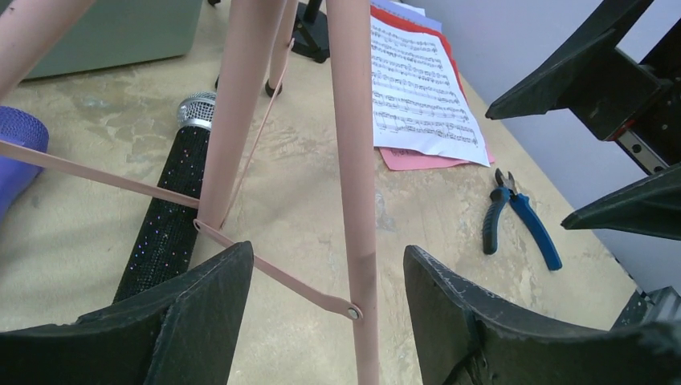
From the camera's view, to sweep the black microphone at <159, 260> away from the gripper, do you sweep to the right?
no
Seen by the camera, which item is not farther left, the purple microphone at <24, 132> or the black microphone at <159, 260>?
the black microphone
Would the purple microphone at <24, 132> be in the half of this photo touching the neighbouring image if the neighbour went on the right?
no
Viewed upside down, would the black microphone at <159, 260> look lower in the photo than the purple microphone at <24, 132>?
no
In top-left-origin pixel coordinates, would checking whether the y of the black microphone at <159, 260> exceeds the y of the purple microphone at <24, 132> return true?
yes
